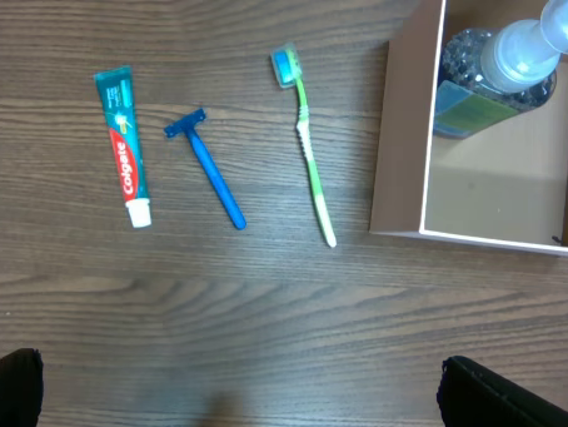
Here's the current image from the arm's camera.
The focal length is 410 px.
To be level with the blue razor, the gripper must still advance 29.6 cm.
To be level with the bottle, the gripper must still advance 20.8 cm.
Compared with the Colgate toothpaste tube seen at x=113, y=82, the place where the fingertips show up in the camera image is lower.
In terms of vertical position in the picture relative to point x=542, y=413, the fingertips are further up.
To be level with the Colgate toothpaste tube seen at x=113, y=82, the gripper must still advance 31.5 cm.
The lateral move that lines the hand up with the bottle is 16.6 cm right.
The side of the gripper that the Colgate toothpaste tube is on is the left.
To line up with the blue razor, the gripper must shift left.
